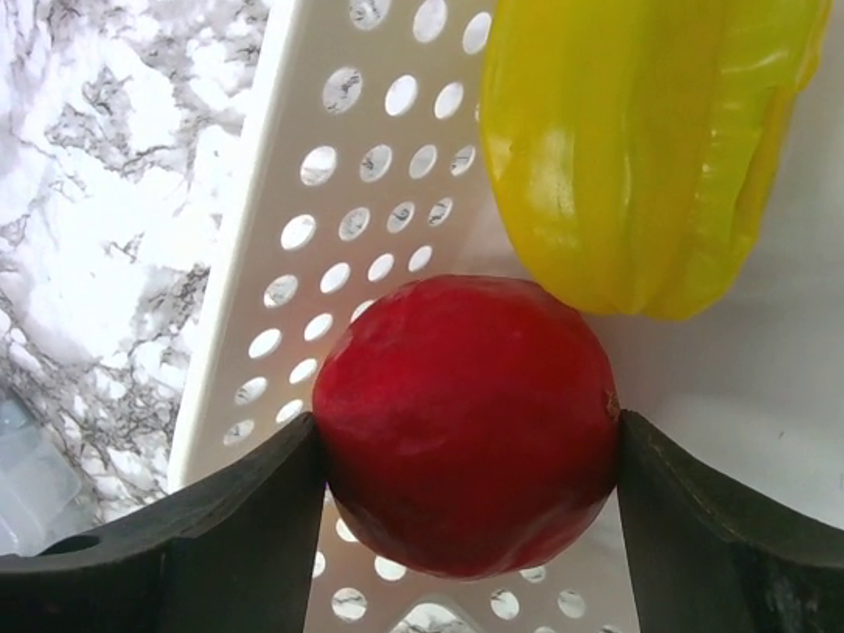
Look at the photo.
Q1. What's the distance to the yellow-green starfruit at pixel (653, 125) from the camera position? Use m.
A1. 0.101 metres

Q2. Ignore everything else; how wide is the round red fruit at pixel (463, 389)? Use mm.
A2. 61 millimetres

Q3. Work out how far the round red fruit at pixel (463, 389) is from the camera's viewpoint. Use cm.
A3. 11.5 centimetres

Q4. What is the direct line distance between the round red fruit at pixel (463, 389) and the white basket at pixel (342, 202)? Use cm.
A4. 4.7 centimetres

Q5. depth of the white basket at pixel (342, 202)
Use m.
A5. 0.126 metres

